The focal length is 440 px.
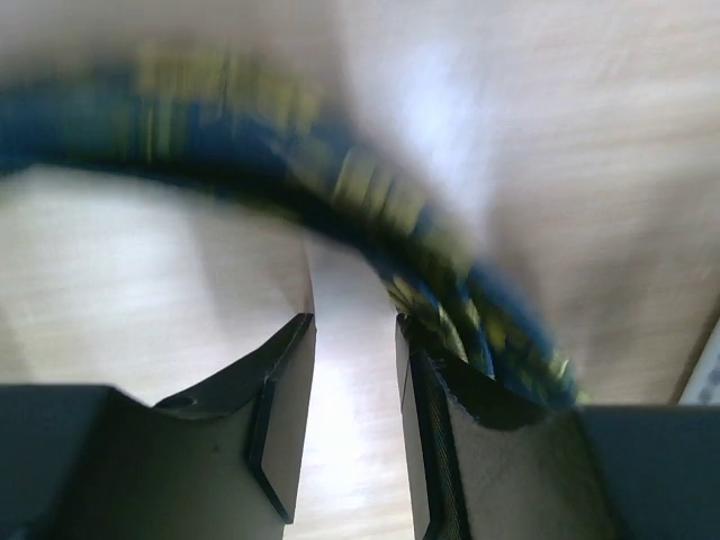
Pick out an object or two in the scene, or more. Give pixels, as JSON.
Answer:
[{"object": "navy tie", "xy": [326, 186]}]

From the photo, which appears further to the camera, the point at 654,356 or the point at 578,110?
the point at 654,356

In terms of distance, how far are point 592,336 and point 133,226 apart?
0.571 feet

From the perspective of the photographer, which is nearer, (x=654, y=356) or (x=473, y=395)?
(x=473, y=395)

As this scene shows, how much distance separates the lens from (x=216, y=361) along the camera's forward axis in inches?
6.31

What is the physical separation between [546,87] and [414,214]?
0.05m

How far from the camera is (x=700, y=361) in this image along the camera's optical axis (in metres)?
0.18

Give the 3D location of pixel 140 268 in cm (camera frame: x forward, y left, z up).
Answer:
(13.7, 6.9, 0.0)

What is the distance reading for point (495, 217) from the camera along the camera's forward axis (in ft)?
0.47

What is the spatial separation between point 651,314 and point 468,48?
13.2cm

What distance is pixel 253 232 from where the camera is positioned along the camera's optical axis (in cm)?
13.5

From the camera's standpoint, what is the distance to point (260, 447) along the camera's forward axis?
0.217 ft

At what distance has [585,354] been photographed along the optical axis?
7.25 inches

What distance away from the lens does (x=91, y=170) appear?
0.12 meters

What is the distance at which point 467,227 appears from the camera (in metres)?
0.14

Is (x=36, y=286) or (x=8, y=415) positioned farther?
(x=36, y=286)

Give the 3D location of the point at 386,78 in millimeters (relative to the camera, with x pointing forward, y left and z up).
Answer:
(117, -7, 51)

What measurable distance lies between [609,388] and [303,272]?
0.15 m
